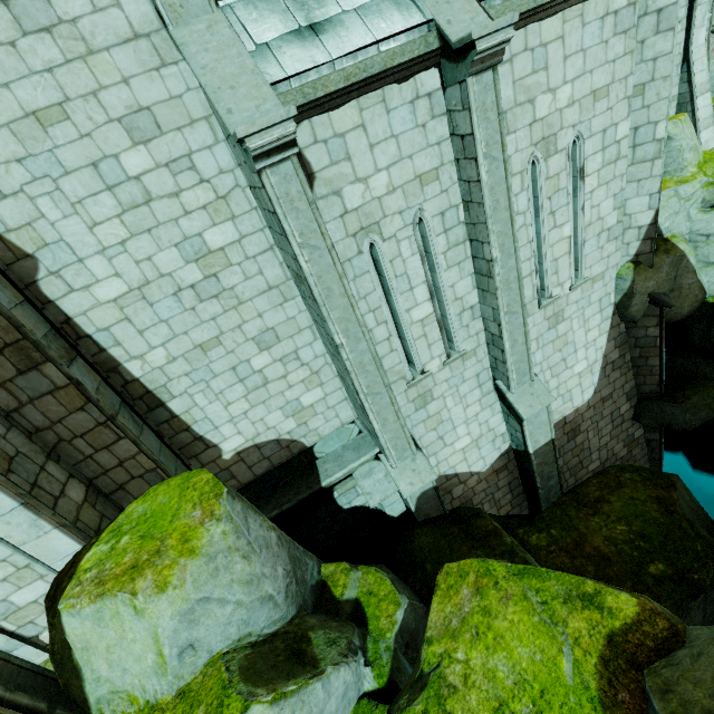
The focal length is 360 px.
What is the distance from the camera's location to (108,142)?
4.85 metres

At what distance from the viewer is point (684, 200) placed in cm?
812

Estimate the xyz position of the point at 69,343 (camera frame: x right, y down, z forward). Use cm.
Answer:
(-447, -22, 556)

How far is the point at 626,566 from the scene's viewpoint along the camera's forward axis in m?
6.94

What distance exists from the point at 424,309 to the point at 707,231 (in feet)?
24.0

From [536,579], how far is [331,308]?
4.24 m

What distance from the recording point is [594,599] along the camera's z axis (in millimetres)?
3658

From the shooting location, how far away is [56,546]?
199 inches

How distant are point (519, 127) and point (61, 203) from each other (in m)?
7.10

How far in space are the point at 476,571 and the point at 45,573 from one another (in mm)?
6406

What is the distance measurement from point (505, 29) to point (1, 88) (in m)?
6.20

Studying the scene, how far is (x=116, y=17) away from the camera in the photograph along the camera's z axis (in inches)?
174

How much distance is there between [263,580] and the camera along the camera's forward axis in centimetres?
410

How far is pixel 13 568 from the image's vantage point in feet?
17.3

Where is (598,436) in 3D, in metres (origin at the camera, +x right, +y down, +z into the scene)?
(6.98, 2.30, 10.31)

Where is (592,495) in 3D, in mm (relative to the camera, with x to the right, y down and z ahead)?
(5468, 3219, 8273)

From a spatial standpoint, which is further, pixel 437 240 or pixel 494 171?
pixel 437 240

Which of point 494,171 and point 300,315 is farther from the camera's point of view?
point 300,315

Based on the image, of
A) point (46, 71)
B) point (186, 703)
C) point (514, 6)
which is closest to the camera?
point (186, 703)

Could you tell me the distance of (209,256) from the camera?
5883 mm

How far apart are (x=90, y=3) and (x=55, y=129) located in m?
1.52

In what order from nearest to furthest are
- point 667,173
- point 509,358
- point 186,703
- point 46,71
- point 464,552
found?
1. point 186,703
2. point 46,71
3. point 464,552
4. point 509,358
5. point 667,173
